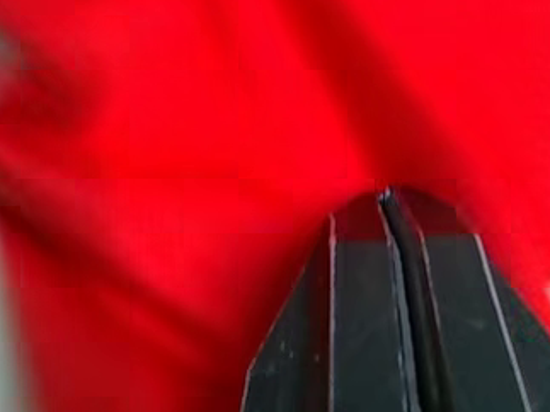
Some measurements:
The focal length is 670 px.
(1) What distance separates pixel (341,395) from the camera in centimetres?
Solution: 6.0
(2) Could you estimate how far pixel (370,370) is from the camera in centimetres?
Solution: 6.1
(3) Which one is more in the foreground, pixel (457,349) or pixel (196,68)?
Solution: pixel (457,349)
(4) Distance of pixel (84,85) from the lens in centimetres?
Solution: 9.4
(5) what depth is pixel (60,360) at
Use centimetres.
Solution: 8.8
(6) From this vantage point, how far off is pixel (520,183) in centimetres?
Solution: 9.6
(7) If you stretched a string from pixel (370,370) straight to pixel (520,183), how long would it be in centimetres?
Solution: 4.8
